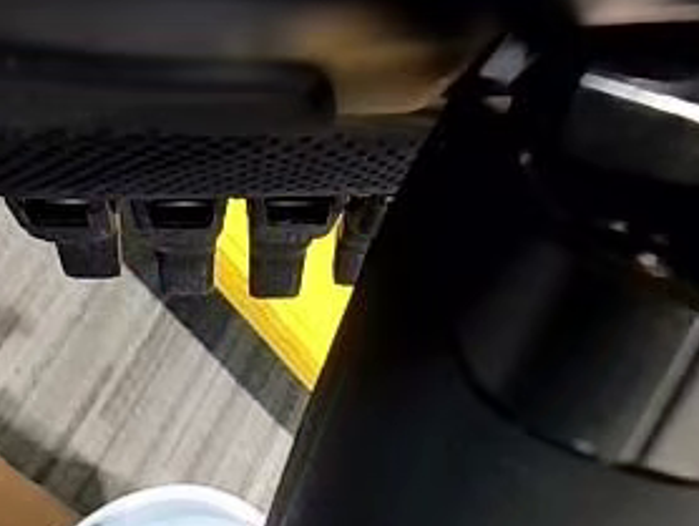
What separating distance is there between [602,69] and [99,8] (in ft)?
0.130

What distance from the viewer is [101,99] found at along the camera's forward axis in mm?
63

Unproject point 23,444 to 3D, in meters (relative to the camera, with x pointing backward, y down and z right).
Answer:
(-0.611, 0.155, -0.278)

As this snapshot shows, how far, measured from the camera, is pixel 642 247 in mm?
69

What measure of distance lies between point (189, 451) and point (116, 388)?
10.7 centimetres

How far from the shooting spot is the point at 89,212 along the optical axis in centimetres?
12.1

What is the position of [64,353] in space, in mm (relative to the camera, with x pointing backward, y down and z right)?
(-644, 80, -252)

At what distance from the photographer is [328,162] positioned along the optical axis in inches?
3.58

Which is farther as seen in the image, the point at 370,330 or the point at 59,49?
the point at 370,330

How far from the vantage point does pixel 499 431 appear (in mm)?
72

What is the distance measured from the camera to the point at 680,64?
0.222ft

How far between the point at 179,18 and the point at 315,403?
0.050 m

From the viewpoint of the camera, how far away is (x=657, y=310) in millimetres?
66

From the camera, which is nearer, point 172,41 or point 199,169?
point 172,41

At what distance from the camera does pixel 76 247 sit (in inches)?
5.47

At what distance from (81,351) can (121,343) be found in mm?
42

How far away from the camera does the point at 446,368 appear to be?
0.074 meters

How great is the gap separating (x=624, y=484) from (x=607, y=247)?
22 mm

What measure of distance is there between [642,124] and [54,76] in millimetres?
48

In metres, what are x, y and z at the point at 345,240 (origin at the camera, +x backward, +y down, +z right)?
(-0.143, -0.004, -0.001)
